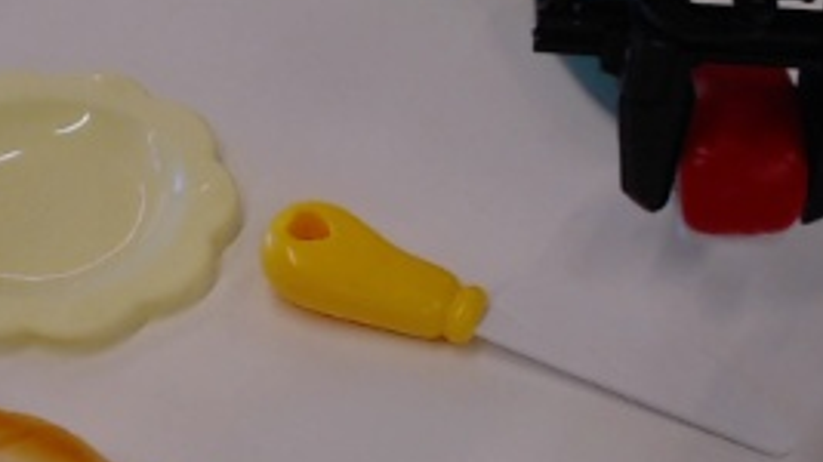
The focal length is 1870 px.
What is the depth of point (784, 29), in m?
0.42
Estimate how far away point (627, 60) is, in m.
0.42
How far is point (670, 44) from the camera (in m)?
0.42
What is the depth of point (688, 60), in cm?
42.1
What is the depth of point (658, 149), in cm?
43.7
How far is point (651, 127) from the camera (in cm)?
43.2
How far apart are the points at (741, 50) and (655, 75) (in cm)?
2.2
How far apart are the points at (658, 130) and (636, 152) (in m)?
0.008
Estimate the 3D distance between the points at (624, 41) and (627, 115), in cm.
1.8
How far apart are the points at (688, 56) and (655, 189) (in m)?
0.04
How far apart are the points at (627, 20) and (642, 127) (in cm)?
2.8
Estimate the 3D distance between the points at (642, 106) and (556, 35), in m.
0.03
